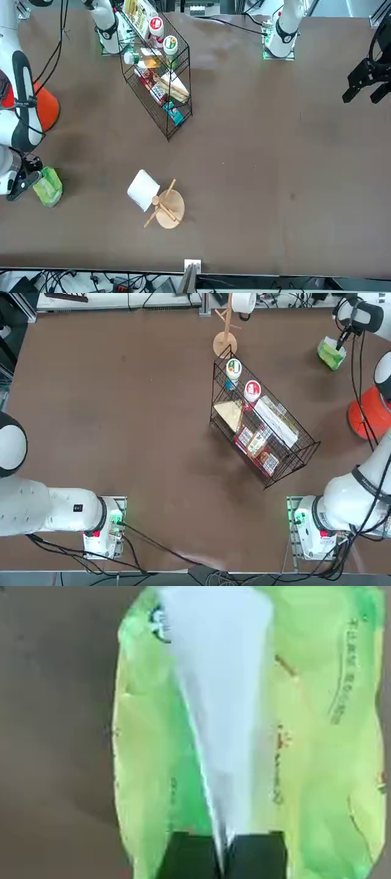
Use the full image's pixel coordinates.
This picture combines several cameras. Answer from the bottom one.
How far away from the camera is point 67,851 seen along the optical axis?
0.904 ft

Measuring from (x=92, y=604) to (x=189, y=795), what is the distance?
8.8 cm

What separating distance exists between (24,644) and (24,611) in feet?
0.044

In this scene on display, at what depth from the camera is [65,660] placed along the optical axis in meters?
0.245

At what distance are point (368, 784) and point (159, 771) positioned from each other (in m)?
0.080

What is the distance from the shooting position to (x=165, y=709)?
212mm

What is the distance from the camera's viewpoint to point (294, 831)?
0.718 ft

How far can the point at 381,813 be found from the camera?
23.0cm

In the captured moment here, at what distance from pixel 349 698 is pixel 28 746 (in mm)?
141

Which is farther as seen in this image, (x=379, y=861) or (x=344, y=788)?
(x=379, y=861)

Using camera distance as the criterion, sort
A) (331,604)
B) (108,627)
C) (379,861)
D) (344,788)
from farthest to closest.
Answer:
(379,861)
(108,627)
(344,788)
(331,604)

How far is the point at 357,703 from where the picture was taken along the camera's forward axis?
0.653 feet

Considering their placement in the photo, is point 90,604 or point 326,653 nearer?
point 326,653

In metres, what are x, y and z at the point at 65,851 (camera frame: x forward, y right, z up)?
(0.276, -0.058, -0.054)

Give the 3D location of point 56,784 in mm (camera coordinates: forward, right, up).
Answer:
(264, -60, -22)

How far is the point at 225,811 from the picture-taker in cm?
15.2

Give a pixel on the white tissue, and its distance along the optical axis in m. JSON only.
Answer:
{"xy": [220, 693], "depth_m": 0.155}

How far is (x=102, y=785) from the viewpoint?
264 mm
